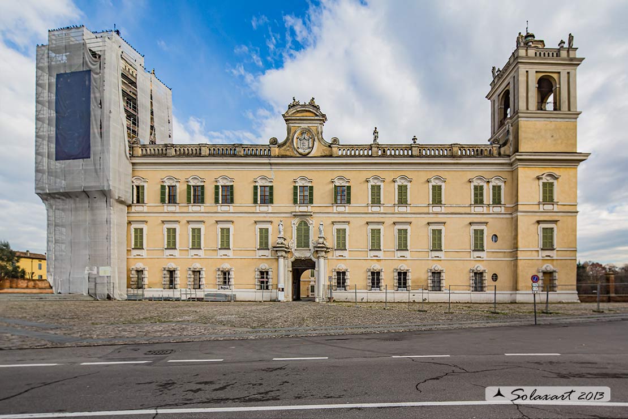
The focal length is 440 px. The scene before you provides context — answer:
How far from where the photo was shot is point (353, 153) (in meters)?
37.1

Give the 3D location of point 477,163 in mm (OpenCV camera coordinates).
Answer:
(13504, -3802, 36562)

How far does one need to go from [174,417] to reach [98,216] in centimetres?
3229

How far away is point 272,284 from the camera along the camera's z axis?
36219mm

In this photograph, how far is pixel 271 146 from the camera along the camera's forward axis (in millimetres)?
37062

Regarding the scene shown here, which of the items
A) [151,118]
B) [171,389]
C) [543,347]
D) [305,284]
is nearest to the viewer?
[171,389]

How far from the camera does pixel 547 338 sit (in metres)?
15.7

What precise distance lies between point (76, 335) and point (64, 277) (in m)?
23.3

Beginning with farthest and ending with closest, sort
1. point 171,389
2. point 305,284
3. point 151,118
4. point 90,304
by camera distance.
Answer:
1. point 305,284
2. point 151,118
3. point 90,304
4. point 171,389

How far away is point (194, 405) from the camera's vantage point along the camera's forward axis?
25.5ft

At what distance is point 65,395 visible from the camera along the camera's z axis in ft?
27.5

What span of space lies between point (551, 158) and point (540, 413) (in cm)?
3264

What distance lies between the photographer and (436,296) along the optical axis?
117 feet

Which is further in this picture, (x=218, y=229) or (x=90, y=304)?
(x=218, y=229)

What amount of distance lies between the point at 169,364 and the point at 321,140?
2791 centimetres

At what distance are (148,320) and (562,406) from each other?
1757 cm

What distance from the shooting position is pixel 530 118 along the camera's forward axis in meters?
35.4

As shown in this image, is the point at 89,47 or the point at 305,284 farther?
the point at 305,284

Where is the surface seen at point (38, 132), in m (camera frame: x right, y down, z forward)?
(-22.72, -6.36, 36.53)

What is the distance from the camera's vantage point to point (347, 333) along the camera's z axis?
16562 millimetres

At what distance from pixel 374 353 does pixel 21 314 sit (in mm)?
18598

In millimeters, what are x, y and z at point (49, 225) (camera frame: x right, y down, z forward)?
(-21937, 1290, 36781)

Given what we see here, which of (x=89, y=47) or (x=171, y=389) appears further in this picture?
(x=89, y=47)
